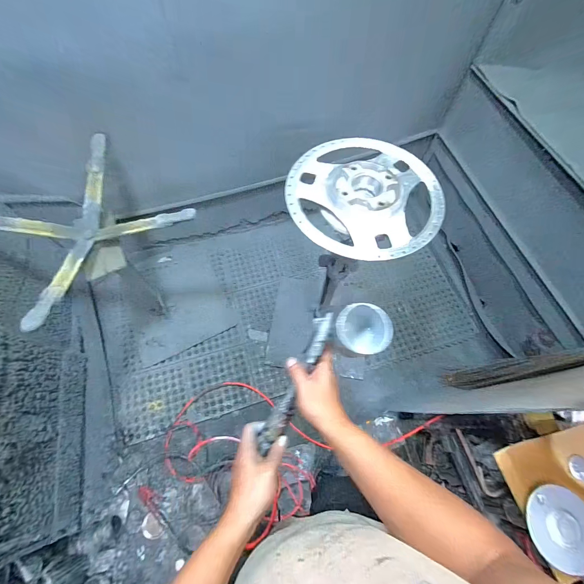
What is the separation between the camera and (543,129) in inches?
52.76

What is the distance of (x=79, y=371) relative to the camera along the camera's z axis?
126.8 centimetres

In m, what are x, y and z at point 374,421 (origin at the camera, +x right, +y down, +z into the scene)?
(0.377, 0.594, 1.290)

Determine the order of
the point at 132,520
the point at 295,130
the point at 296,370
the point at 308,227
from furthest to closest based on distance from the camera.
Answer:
the point at 295,130
the point at 132,520
the point at 308,227
the point at 296,370

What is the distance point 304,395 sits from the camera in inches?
17.04

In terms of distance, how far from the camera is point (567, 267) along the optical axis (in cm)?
106.0

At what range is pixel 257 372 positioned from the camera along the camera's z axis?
1.385 m

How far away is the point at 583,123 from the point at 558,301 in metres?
0.796

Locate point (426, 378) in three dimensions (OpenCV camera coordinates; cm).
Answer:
(69.3, 44.7, 144.7)

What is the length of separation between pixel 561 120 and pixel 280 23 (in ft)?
4.370

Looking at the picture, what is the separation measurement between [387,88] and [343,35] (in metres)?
0.298

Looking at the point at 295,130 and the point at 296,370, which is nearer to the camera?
the point at 296,370

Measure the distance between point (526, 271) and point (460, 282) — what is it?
0.361 meters

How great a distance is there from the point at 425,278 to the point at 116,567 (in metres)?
1.878

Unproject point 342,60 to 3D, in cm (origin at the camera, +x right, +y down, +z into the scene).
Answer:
(23.4, -107.3, 130.6)

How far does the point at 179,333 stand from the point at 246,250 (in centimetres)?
61.0

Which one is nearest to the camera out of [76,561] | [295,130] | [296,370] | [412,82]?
[296,370]

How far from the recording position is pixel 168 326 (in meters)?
1.484

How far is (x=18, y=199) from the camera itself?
1146mm

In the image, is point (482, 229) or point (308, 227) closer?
point (308, 227)

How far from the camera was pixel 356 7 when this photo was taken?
117.3cm

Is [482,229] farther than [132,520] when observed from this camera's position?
Yes

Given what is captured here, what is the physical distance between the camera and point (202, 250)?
168.5 cm
